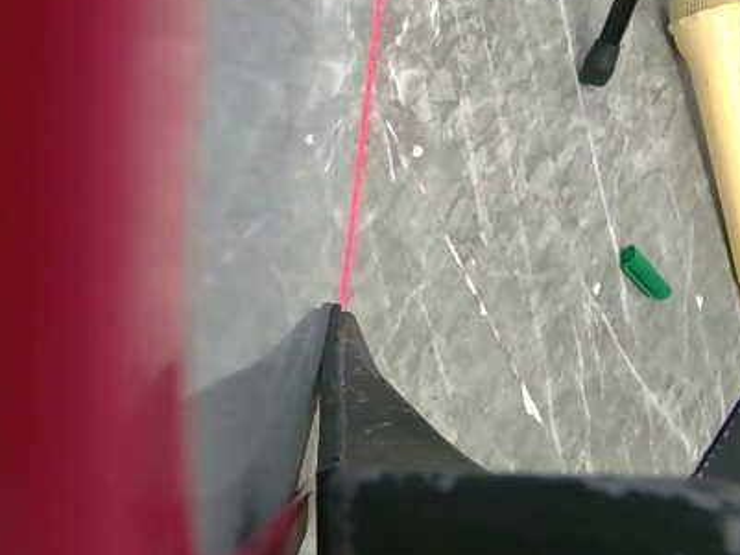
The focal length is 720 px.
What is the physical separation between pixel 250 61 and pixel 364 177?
0.320 ft

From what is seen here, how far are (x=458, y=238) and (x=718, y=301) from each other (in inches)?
9.33

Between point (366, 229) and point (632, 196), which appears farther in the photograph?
point (632, 196)

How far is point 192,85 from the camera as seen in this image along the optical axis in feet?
0.718

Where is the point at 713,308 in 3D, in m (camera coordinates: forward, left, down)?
(0.490, -0.228, 0.020)

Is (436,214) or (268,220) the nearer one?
(268,220)

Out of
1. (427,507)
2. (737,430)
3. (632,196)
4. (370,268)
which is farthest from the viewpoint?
(737,430)

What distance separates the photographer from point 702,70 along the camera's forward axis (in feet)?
1.603

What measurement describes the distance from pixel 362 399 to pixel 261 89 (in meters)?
0.172

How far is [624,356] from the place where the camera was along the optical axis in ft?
1.392

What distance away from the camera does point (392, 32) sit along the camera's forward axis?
1.148ft

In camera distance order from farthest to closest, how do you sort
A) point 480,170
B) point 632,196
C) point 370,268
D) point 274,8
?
point 632,196
point 480,170
point 370,268
point 274,8

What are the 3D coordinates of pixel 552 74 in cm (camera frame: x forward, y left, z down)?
(42.2, -10.7, -11.9)

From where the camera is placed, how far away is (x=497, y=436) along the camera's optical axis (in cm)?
35.7

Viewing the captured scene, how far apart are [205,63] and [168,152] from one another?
0.037 metres

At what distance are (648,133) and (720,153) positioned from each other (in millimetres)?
61

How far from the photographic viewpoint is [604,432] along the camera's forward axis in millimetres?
405

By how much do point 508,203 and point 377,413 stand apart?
0.304 m

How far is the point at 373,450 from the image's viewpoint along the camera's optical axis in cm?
8.1

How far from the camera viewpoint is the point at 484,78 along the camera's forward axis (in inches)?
15.20

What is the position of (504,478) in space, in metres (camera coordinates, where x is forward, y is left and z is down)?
(0.036, -0.006, 0.010)

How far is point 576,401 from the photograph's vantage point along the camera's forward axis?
1.295 ft

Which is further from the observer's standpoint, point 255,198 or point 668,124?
point 668,124
